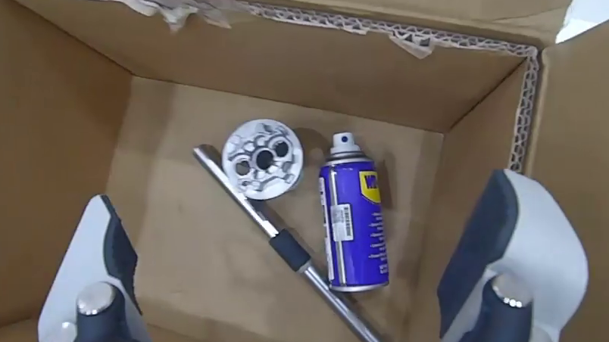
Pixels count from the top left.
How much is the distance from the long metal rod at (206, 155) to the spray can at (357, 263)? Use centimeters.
Around 15.1 cm
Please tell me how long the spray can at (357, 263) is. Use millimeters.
Around 111 mm
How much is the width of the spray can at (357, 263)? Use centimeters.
Around 4.0 cm
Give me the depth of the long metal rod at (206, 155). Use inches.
Around 12.1 in
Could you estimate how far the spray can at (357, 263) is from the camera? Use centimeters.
Around 25.3 cm
